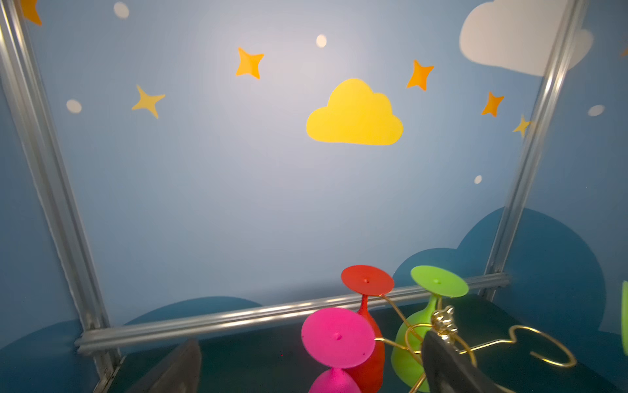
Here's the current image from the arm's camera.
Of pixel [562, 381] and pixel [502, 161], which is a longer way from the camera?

Pixel [502, 161]

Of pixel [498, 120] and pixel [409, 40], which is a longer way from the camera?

Pixel [498, 120]

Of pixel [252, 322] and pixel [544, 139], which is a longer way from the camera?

Pixel [544, 139]

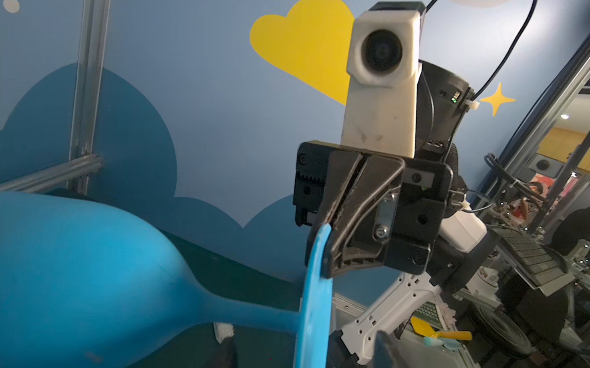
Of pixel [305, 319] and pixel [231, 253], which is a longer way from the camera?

Pixel [231, 253]

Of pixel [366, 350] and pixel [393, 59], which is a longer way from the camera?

Pixel [366, 350]

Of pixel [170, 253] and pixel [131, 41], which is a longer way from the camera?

Pixel [131, 41]

